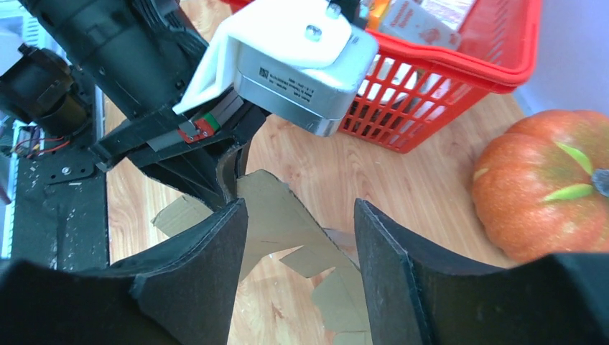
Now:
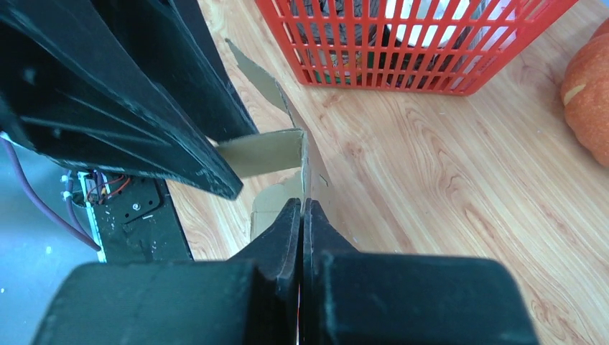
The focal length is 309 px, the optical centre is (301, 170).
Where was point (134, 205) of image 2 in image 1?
[64, 169]
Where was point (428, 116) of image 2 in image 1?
[365, 162]
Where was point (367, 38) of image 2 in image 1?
hidden
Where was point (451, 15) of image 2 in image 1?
[390, 79]
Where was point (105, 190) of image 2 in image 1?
[39, 147]
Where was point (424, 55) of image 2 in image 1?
[368, 107]
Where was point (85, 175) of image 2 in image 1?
[22, 126]
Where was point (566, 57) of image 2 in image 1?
[485, 144]
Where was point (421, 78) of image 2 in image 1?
[366, 127]
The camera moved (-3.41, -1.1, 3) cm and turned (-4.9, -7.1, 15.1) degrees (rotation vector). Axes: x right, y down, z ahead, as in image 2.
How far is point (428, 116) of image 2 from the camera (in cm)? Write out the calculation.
Same point in image 1: (365, 162)
Lens distortion: small
Corrected for the turn = (365, 162) rotated by (4.9, 7.1, -15.1) degrees = (398, 113)
Disparity in x = 398 - 428 = -30 px
Pixels from centre = 398 - 301 = 97 px
Depth = (focal length × move right - pixels from centre × move ahead) / disparity = (309 × (-3.41) - 97 × 3) / (-30) = (-1053.69 - 291) / (-30) = -1344.69 / (-30) = 44.8 cm
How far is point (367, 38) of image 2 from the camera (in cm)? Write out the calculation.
Same point in image 1: hidden, so can't triangulate
Depth by eye ≈ 33.5 cm
